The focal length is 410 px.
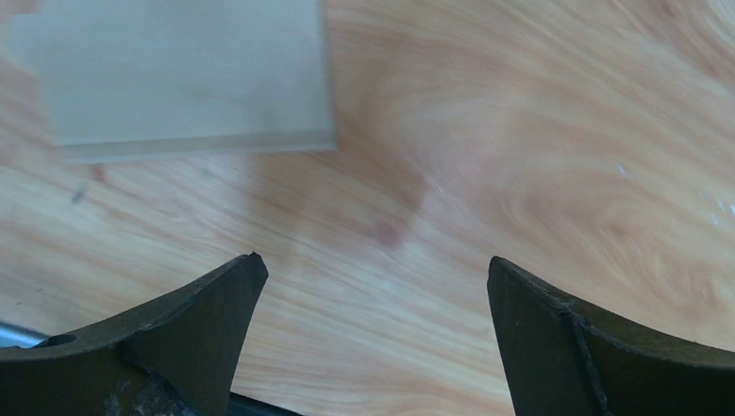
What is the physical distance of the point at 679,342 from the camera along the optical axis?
0.076 metres

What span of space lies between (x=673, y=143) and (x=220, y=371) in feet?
0.762

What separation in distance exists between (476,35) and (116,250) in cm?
19.1

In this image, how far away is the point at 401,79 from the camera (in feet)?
0.596

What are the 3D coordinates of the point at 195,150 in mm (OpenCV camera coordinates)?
(-75, -25, 180)

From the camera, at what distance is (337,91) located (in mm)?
180

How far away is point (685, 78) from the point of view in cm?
19.6

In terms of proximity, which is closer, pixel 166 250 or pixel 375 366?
pixel 166 250

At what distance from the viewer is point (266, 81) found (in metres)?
0.174

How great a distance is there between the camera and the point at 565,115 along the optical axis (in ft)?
0.639

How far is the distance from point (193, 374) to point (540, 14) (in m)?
0.192

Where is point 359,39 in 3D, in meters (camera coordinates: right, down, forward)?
(-0.004, -0.072, 0.175)

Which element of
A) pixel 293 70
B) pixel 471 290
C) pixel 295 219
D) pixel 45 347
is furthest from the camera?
pixel 471 290

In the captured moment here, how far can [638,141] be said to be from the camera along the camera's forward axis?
203 mm

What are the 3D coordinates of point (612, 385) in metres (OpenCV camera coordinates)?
(0.044, 0.032, 0.071)

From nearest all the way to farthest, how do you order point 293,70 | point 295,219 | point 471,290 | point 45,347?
1. point 45,347
2. point 293,70
3. point 295,219
4. point 471,290

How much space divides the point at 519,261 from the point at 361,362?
0.101 meters

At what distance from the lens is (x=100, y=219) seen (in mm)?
184

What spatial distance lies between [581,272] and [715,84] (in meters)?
0.113

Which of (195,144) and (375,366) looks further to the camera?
(375,366)

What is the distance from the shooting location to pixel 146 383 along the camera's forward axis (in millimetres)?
77

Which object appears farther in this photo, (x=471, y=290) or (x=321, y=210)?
(x=471, y=290)

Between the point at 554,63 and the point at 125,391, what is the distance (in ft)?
0.655
